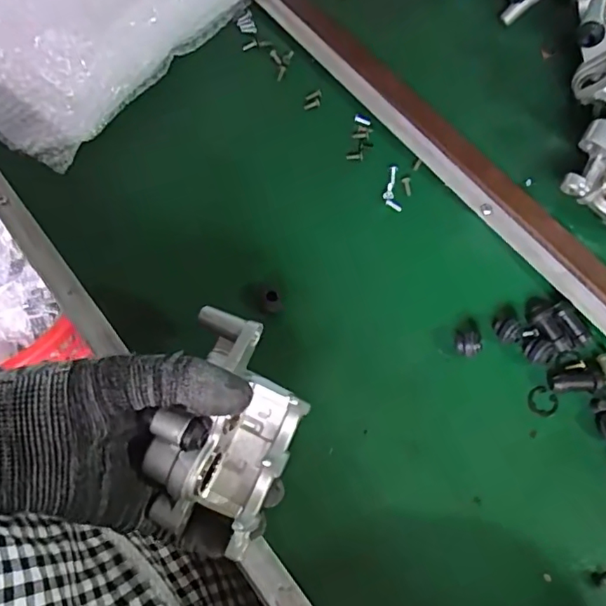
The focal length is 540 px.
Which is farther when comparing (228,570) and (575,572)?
(228,570)

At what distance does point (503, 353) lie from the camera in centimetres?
35.3

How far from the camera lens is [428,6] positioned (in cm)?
46.6

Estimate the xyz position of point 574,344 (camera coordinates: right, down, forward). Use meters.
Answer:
(0.180, 0.028, 0.354)

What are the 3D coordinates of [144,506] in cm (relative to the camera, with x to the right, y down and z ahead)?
(-8.0, 10.3, 27.1)

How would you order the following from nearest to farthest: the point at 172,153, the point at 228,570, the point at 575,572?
the point at 575,572 < the point at 228,570 < the point at 172,153

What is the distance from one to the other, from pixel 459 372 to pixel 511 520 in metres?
0.092

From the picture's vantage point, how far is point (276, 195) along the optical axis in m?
0.395

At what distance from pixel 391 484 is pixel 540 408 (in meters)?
0.109

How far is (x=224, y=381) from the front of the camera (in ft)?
0.790

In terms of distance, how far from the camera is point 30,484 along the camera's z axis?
0.761 ft

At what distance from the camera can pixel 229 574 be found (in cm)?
36.1

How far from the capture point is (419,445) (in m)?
0.334

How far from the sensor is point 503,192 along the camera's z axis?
0.397 metres

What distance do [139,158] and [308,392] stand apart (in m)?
0.213

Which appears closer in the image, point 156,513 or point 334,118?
point 156,513

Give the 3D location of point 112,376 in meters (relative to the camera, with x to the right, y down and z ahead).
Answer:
(-0.082, 0.032, 0.230)

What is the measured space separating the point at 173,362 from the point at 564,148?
0.369 m

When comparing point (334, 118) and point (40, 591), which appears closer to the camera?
point (40, 591)

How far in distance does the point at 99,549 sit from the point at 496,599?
0.222 m

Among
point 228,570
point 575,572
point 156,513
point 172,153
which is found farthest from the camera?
point 172,153

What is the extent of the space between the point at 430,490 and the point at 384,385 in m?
0.069

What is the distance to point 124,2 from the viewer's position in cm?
34.5
